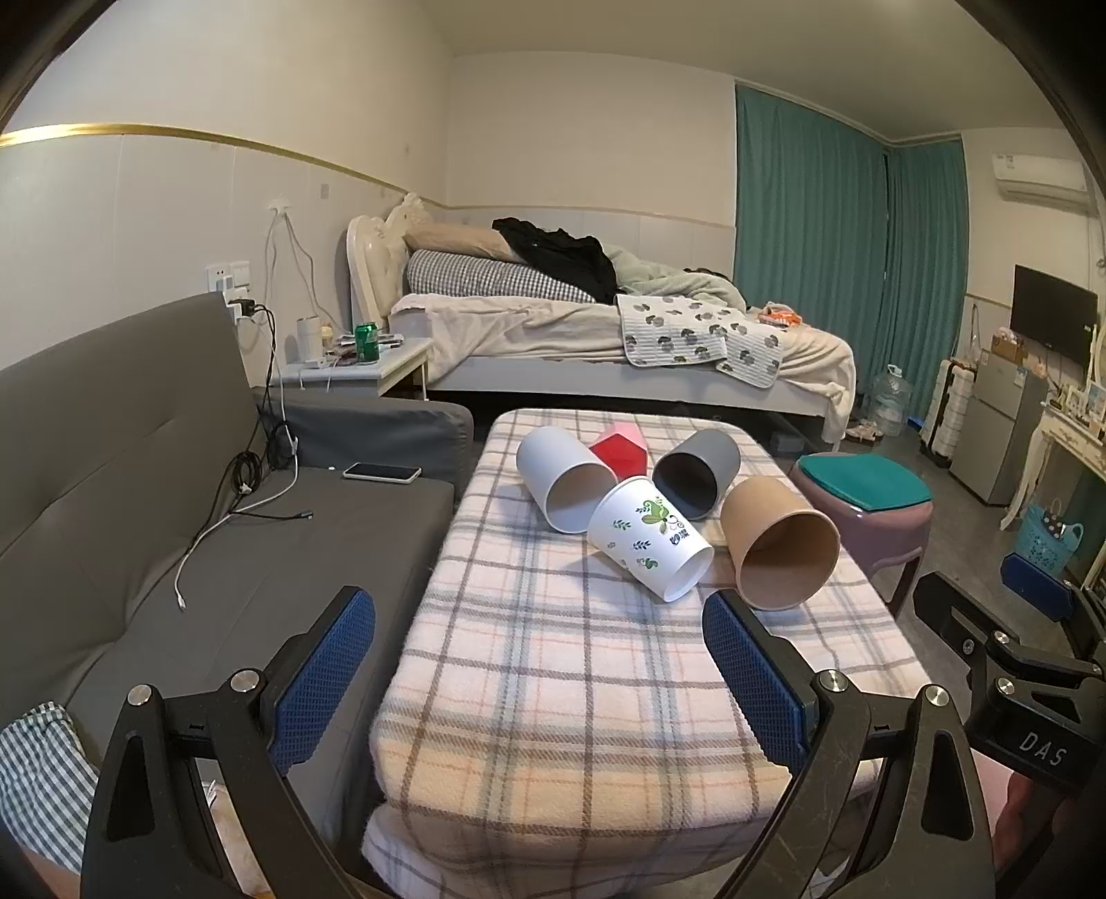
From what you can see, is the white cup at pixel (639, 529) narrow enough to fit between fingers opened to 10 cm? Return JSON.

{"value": true}

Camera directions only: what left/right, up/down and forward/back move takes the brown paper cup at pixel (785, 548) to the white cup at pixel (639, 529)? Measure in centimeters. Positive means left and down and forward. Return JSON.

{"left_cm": 15.1, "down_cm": -2.7, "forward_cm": -3.5}

